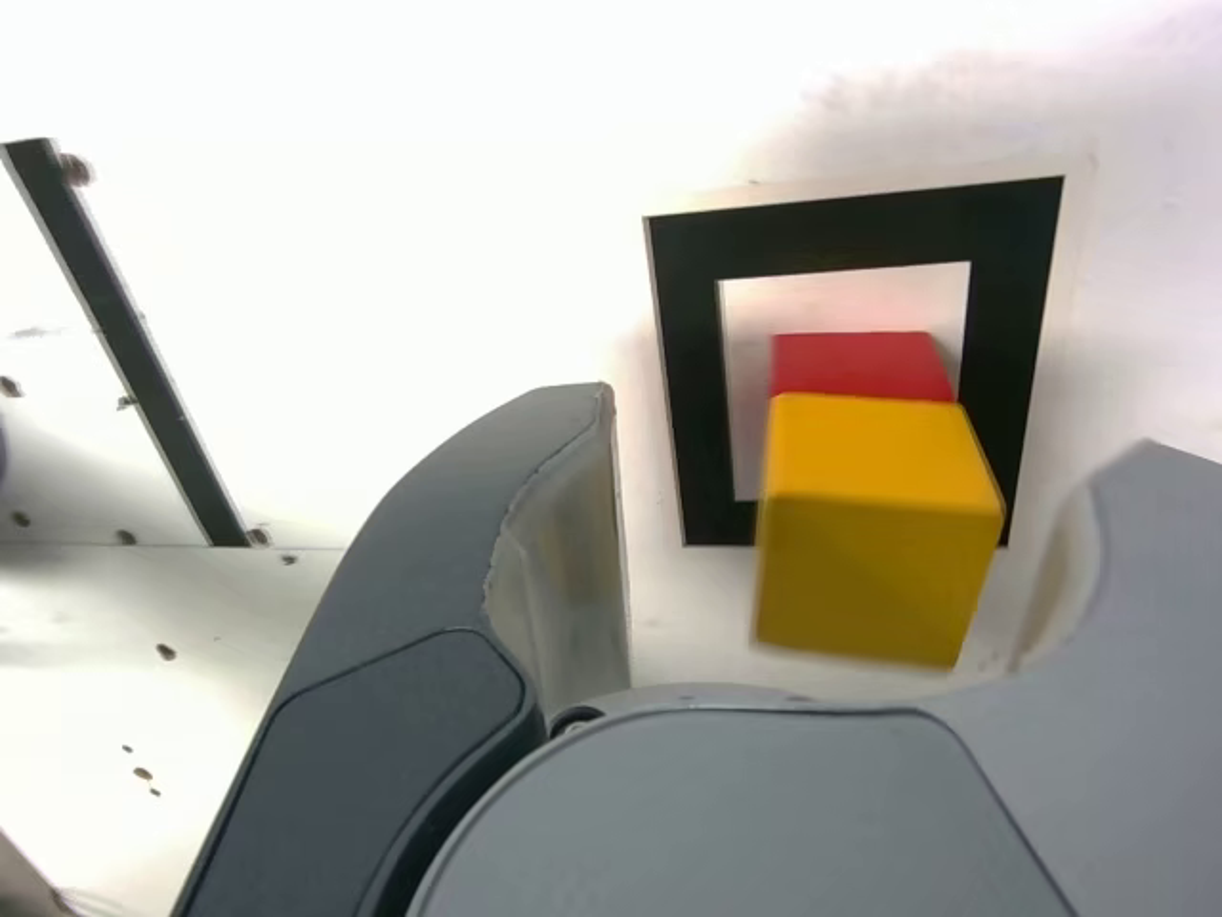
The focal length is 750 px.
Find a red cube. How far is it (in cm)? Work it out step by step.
Position in the image: (860, 365)
Edges: (772, 360), (946, 368)
Size in pixels = √((946 − 772)² + (368 − 360)²) = 174 px
Real size ≈ 4.0 cm
Depth = focal length × real size / size in pixels = 750 × 4.0 / 174 = 17.2 cm
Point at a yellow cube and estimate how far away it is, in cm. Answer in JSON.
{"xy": [877, 526], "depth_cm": 13.2}
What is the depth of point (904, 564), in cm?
13.5
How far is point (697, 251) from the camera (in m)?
0.19
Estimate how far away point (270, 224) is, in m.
0.21
